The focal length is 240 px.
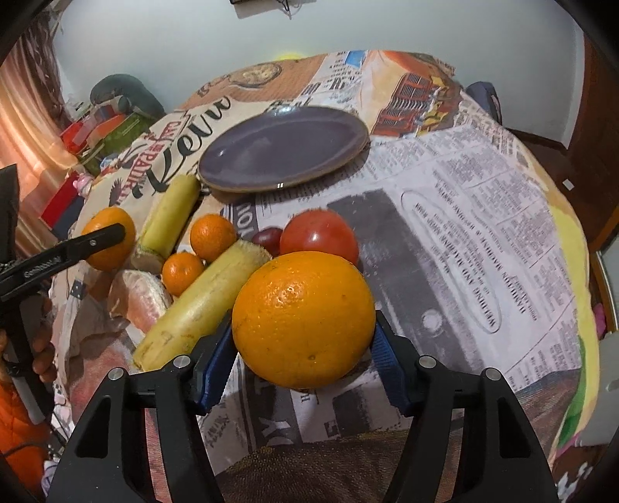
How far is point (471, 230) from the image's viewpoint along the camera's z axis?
148 mm

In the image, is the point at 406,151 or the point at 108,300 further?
the point at 406,151

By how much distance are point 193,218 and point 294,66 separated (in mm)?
488

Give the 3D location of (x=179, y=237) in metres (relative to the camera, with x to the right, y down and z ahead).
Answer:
(-0.121, -0.018, 0.213)

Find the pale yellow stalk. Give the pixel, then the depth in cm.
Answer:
(201, 306), 11.9 cm

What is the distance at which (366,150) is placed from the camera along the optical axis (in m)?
0.226

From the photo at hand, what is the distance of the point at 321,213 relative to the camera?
14.1cm

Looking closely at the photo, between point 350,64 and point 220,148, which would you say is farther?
point 350,64

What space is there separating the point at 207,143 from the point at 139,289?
26.9cm

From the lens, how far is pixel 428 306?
129 mm

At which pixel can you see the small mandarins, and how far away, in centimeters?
(213, 236), 16.1 centimeters

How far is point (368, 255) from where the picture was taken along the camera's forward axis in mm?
160

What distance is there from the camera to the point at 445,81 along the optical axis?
1.028 ft

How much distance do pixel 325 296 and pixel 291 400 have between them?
0.069 metres

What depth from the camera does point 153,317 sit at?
0.470ft

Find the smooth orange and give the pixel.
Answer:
(302,317)

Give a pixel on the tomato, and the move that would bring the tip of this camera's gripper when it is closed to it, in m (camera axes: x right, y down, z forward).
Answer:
[319,236], offset (0.008, -0.047, 0.002)

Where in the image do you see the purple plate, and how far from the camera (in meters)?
(282,151), 0.254 meters

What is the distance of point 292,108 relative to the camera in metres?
0.293

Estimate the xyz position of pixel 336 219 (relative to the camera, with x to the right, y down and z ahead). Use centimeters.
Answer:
(2.0, -2.1, 13.8)

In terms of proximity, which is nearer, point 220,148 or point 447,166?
point 447,166

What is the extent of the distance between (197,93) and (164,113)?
44.53 inches
